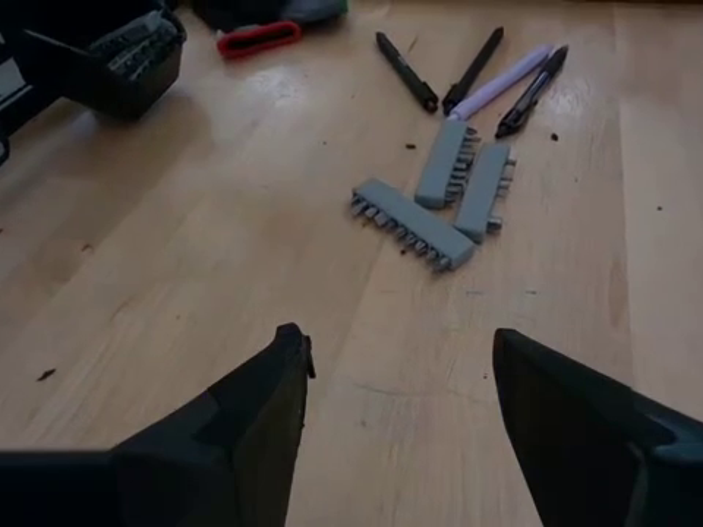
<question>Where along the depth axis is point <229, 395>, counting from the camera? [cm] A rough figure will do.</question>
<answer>7 cm.</answer>
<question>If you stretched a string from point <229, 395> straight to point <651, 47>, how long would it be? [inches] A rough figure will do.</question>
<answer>18 in.</answer>
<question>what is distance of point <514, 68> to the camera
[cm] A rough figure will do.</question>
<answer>37 cm.</answer>
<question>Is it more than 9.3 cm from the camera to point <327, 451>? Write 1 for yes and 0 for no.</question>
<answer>1</answer>
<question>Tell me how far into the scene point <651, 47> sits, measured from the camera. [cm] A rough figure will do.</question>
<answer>39 cm.</answer>
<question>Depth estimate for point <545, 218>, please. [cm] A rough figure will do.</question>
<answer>27 cm.</answer>
